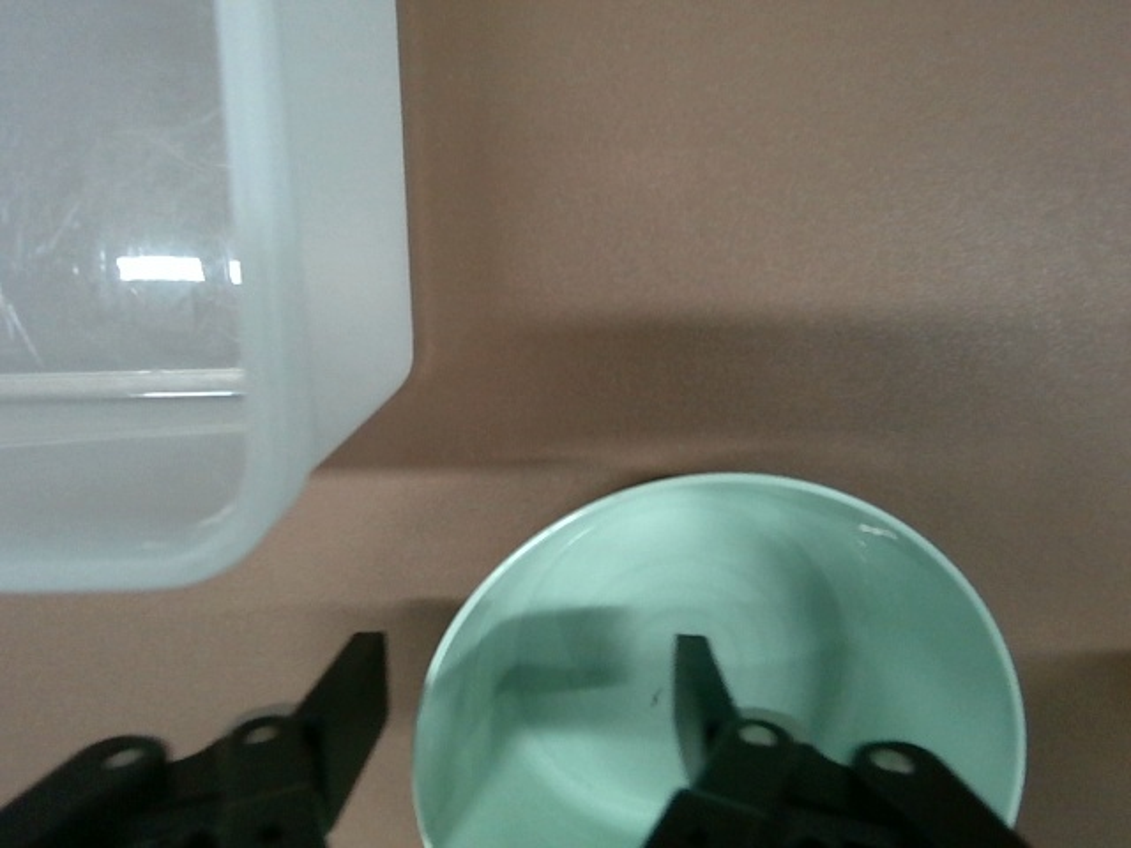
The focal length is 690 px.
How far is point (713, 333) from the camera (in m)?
0.17
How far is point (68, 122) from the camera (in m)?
0.16
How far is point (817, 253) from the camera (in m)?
0.16
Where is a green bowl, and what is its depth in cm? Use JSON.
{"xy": [838, 619], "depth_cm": 17.2}
